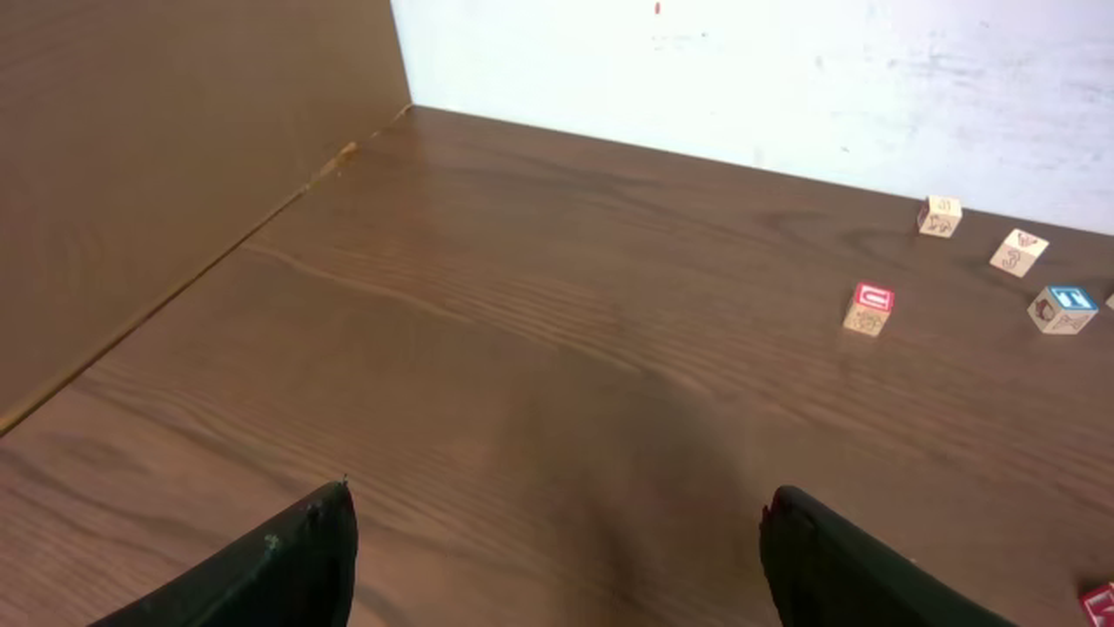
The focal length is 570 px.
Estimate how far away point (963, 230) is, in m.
0.586
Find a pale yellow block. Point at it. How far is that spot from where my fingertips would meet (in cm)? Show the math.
Where the fingertips would meet: at (555, 513), depth ≈ 9.5 cm
Pale yellow block: at (1022, 246), depth ≈ 52.6 cm
Forward = object depth - fingertip depth = 52.6 - 9.5 = 43.1 cm
Right of the fingertips ≈ 43.4 cm
Down from the fingertips ≈ -9.7 cm
Total distance = √(forward² + right² + down²) = √(43.1² + 43.4² + (-9.7)²) = 61.9 cm
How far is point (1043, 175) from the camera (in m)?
0.564
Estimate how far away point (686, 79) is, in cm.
63.9
